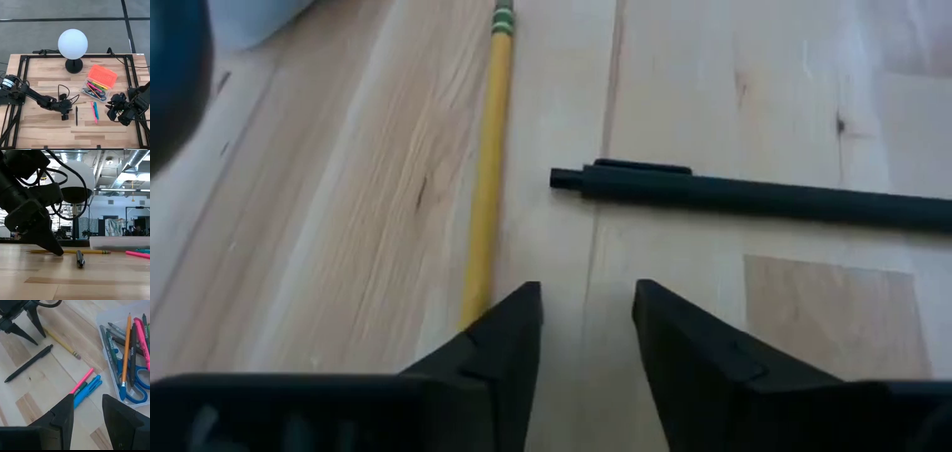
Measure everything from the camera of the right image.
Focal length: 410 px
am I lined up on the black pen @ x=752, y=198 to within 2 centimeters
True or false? false
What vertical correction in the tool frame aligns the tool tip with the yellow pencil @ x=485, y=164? 3.1 centimeters up
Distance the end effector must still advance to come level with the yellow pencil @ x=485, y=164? about 3.0 centimeters
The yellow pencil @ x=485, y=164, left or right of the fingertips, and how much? 3.2 centimeters left
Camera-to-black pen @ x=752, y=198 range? about 11.6 centimeters
